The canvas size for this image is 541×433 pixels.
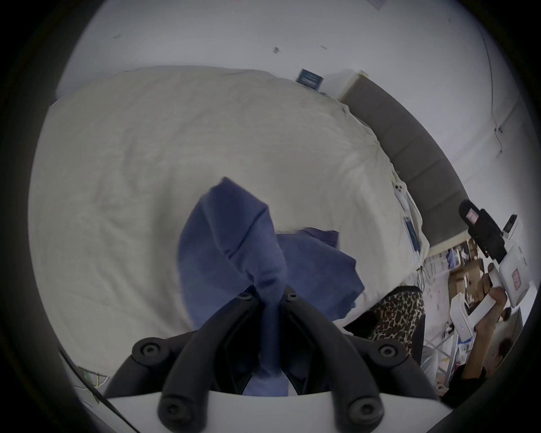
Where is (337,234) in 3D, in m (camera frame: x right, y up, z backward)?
(0.141, -0.037, -0.321)

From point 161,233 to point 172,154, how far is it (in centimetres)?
15.9

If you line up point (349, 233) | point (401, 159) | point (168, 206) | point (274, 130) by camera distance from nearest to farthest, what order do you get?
1. point (168, 206)
2. point (349, 233)
3. point (274, 130)
4. point (401, 159)

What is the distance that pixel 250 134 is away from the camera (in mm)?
358

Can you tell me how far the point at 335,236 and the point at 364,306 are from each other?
19.2cm

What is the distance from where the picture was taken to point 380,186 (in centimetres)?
51.0

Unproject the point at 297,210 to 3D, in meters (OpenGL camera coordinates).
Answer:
(0.054, 0.013, -0.317)

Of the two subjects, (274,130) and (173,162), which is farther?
(274,130)

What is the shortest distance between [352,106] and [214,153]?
1.043 m

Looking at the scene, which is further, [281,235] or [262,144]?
[262,144]

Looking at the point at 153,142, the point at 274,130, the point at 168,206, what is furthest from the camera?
the point at 274,130

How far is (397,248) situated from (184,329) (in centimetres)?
59.6

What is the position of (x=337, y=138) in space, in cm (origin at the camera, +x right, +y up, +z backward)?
(25.2, 29.9, -52.9)

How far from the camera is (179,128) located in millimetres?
286

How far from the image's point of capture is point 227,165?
0.294 m

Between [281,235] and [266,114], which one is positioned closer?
[281,235]

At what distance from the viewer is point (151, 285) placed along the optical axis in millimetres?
165

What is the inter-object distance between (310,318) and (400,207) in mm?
710

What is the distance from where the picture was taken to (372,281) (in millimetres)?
322

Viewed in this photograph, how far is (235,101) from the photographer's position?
412 millimetres

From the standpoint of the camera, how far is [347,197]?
0.400 m

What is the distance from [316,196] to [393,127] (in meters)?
0.745

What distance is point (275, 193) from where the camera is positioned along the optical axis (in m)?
0.312
